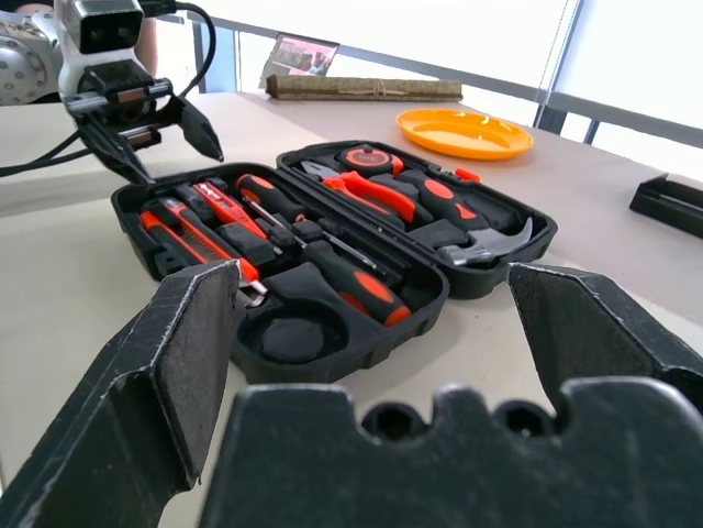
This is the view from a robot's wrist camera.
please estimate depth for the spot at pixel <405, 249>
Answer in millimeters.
302 mm
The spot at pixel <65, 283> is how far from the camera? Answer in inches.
11.2 in
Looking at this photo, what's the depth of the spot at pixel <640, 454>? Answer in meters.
0.042 m
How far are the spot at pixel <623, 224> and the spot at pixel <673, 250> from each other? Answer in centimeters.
5.2 cm
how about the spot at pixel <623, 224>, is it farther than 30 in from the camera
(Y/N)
N
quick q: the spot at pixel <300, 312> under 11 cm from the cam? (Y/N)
N
